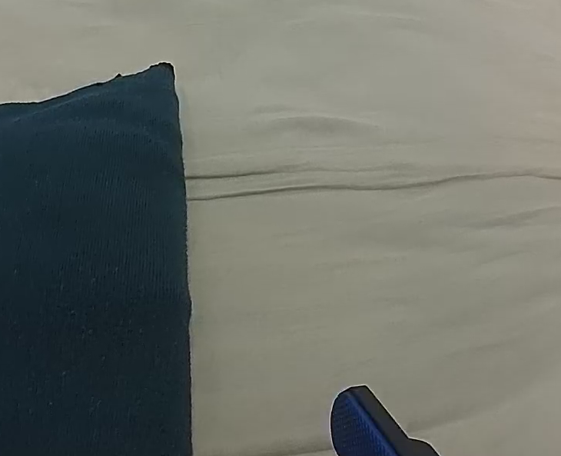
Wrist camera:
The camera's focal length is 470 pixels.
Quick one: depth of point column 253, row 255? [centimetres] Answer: Its depth is about 28.8cm.
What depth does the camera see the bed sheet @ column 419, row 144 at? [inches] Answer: The bed sheet @ column 419, row 144 sits about 15.4in away.
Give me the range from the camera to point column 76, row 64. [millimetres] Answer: The camera is 388mm from point column 76, row 64.
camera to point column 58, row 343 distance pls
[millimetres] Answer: Estimated at 209mm.
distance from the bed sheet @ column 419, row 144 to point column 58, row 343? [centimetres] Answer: My estimate is 31.9cm.
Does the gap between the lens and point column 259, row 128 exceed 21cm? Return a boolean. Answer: true
